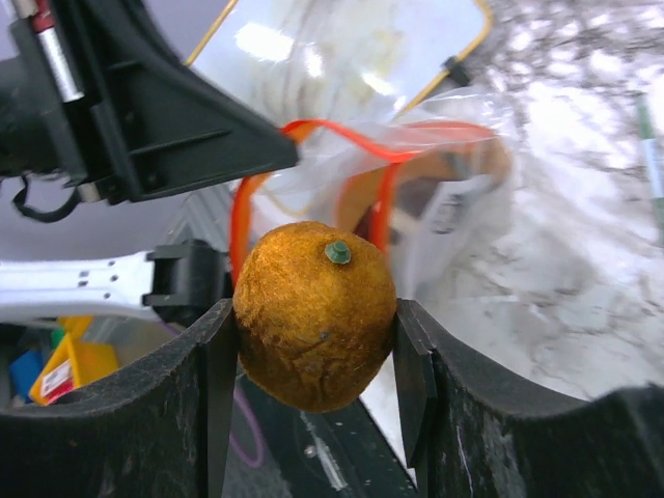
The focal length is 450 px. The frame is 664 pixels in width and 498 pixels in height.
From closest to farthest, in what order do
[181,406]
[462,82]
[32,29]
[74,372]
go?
[181,406]
[32,29]
[462,82]
[74,372]

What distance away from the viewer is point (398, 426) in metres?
0.404

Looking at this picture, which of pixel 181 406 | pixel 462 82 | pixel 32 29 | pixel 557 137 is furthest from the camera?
pixel 462 82

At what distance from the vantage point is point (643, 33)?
358mm

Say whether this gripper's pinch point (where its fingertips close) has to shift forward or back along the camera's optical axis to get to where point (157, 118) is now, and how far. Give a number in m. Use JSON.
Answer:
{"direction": "forward", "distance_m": 0.067}

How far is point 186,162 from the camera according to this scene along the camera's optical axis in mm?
225

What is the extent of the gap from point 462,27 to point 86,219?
603 mm

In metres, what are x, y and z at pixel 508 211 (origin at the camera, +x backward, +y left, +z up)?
(-0.391, -0.155, 0.033)

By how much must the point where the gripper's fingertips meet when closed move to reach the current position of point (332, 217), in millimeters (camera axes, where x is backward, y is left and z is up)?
(-86, -4, 36)

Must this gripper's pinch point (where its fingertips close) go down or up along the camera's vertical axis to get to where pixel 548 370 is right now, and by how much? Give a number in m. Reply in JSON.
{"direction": "down", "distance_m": 0.073}

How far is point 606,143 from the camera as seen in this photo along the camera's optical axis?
0.354 meters

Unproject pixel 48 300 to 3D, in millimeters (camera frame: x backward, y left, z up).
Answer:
(-440, 277, -50)

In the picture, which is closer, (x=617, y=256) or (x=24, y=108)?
(x=24, y=108)

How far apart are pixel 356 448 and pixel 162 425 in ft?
1.287

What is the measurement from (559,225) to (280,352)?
0.316 m

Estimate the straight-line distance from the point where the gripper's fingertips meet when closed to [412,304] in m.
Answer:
0.033

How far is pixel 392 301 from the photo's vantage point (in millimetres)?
129

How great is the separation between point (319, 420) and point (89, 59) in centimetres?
37.9

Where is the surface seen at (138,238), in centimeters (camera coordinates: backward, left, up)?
(-77.1, 33.0, 1.8)

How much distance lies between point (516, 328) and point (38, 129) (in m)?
0.345

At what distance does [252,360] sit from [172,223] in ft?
2.307

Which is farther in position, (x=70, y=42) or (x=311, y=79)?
(x=311, y=79)

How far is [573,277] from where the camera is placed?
34.3 cm

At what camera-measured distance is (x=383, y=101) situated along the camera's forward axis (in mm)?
468

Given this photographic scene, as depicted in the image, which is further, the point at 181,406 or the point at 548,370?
the point at 548,370

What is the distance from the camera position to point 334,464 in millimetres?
432

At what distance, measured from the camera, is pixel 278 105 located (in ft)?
1.620
